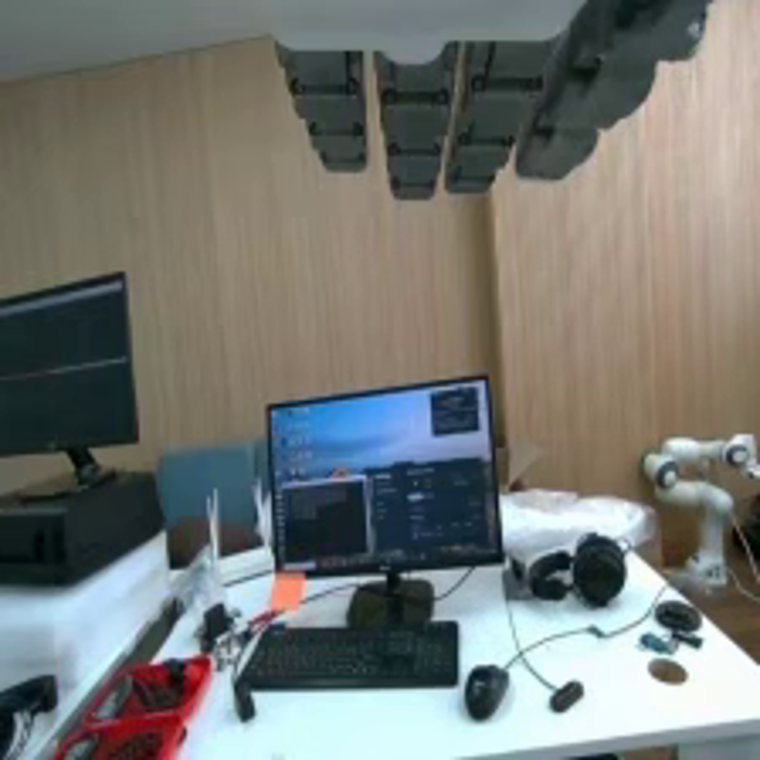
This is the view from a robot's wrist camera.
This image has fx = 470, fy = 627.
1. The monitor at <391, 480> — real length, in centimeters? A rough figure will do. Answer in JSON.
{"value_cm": 52}
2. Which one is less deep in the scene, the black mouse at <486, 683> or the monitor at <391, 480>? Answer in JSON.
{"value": "black mouse"}
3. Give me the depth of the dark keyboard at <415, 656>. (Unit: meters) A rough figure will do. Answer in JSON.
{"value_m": 0.91}
